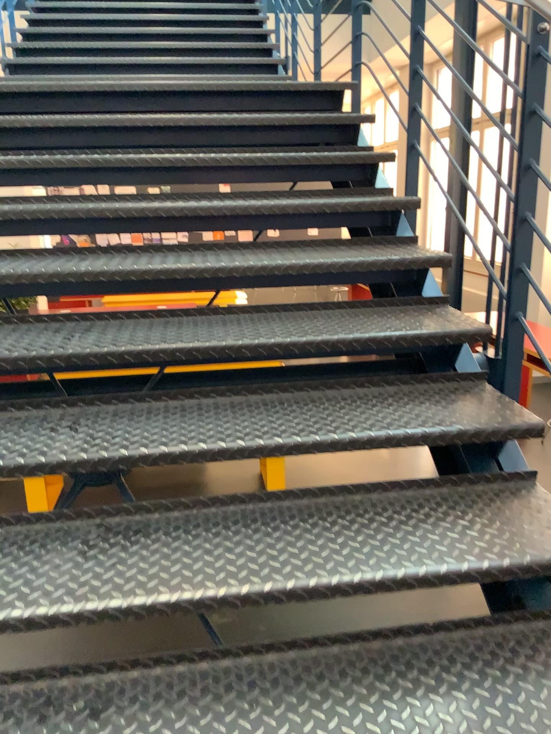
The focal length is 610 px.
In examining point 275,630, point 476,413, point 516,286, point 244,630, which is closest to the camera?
point 476,413

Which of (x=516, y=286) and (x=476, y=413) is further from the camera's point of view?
(x=516, y=286)

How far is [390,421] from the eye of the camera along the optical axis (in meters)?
1.49

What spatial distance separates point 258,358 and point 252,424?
327 millimetres

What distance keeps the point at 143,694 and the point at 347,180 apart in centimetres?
206

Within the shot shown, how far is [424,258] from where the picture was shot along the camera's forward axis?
2.03 metres

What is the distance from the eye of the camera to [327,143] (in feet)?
9.04

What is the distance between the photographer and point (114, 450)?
1.43 metres

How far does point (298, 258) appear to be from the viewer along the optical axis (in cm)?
205

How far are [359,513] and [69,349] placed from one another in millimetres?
874

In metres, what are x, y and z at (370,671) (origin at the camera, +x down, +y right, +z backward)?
(0.60, 0.18, -1.17)

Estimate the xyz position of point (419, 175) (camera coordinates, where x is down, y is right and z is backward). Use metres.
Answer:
(-0.70, 0.55, -2.33)

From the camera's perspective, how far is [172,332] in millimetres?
1717

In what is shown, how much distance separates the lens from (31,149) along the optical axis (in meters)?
2.47

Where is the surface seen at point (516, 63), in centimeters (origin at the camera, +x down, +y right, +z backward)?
(-77, 63, -159)

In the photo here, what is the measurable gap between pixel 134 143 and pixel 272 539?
193 cm

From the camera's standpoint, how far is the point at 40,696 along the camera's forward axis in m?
1.15

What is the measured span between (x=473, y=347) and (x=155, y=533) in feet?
3.55

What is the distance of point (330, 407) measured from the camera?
62.5 inches

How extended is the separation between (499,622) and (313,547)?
0.42 metres

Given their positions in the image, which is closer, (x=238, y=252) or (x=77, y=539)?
(x=77, y=539)

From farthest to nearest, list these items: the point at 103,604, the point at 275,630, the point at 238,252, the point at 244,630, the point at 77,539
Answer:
1. the point at 238,252
2. the point at 275,630
3. the point at 244,630
4. the point at 77,539
5. the point at 103,604
